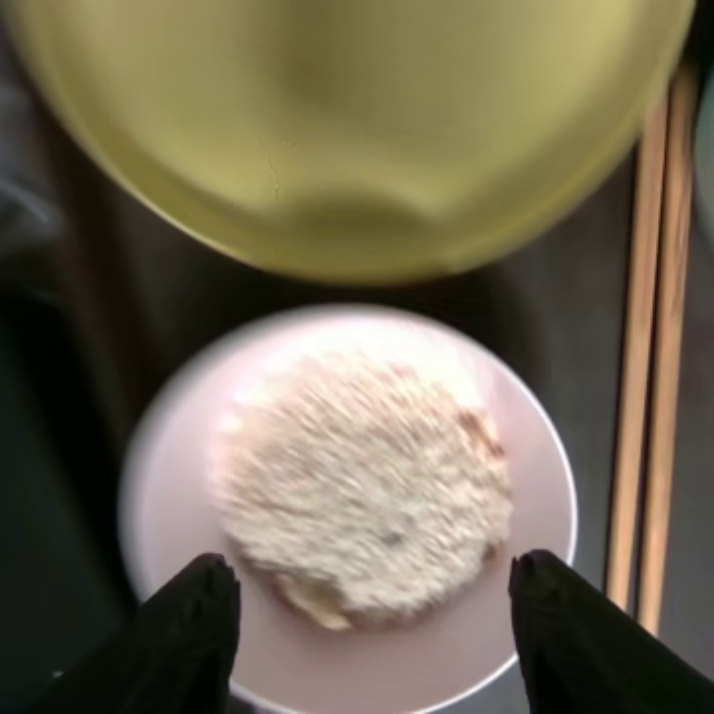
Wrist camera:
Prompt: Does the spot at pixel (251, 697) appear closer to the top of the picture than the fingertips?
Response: no

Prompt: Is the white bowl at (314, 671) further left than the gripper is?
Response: yes

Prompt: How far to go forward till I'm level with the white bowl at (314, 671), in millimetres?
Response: approx. 62 millimetres

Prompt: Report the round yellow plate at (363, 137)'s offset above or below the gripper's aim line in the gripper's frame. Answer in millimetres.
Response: 46 millimetres up

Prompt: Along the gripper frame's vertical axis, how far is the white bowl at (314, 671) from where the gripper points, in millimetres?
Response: 98 millimetres down

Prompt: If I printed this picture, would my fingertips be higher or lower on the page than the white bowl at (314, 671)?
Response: higher

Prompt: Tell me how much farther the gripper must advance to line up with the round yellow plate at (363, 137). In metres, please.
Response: approx. 0.138 metres

